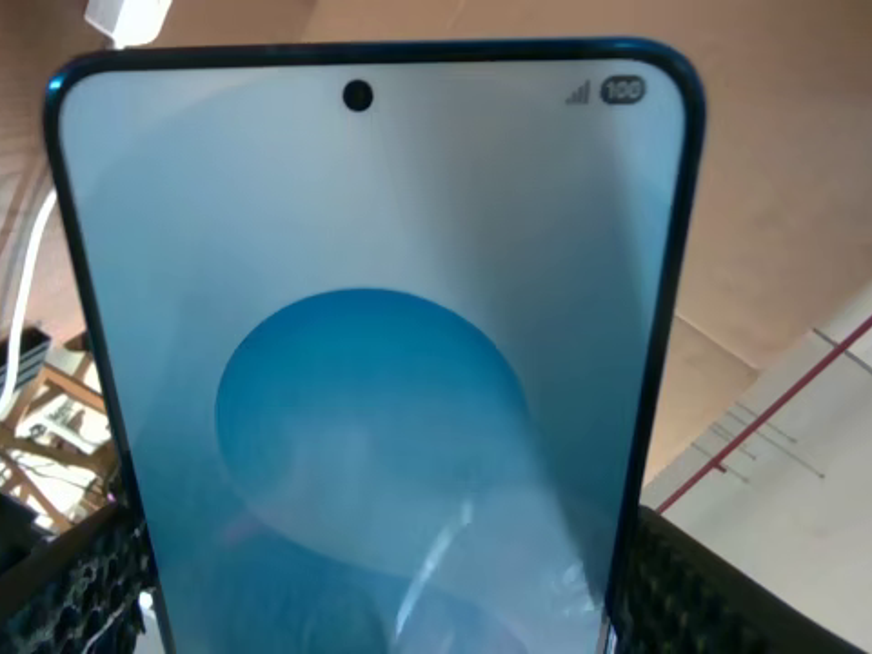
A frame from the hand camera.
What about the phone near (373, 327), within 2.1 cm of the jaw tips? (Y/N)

N.

